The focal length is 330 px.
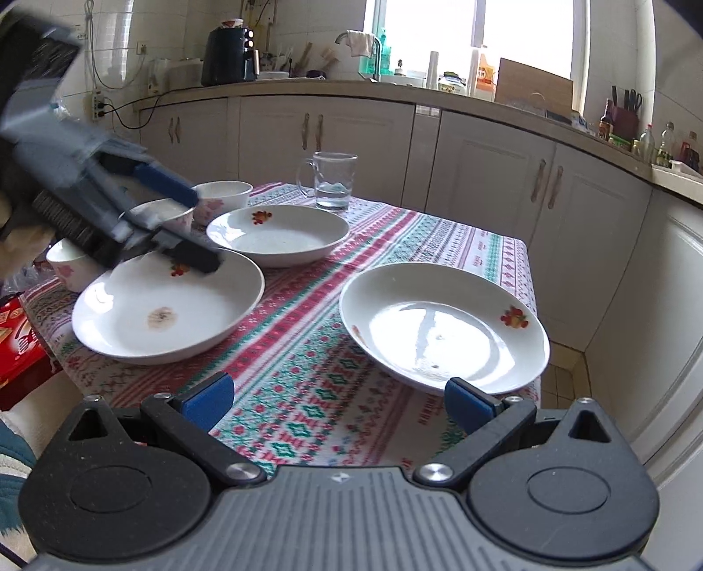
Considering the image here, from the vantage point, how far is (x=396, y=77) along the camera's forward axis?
4.197 feet

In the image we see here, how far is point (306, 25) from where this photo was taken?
1.269 metres

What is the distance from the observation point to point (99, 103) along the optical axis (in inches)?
44.59

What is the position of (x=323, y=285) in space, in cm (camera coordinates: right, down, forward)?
(-2.0, -1.8, 34.5)

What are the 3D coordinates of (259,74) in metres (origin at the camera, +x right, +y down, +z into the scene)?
(-0.379, -1.053, 1.212)

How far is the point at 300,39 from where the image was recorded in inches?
51.80

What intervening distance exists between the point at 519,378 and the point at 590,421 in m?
0.150

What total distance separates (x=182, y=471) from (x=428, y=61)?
160.5 centimetres

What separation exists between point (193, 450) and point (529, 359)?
0.244 m

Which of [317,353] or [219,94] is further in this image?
[219,94]

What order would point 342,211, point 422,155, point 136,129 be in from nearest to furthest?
point 342,211 → point 422,155 → point 136,129

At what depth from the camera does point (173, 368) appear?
0.223 meters

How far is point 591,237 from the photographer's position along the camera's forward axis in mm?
819

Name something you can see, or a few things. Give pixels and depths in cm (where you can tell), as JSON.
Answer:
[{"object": "clear glass mug", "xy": [333, 180]}, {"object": "deeper plate", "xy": [278, 235], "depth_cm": 45.1}]

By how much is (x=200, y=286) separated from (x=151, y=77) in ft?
6.172

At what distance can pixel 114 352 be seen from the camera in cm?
21.4

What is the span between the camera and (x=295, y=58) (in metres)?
1.373

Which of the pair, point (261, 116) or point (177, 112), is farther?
point (177, 112)
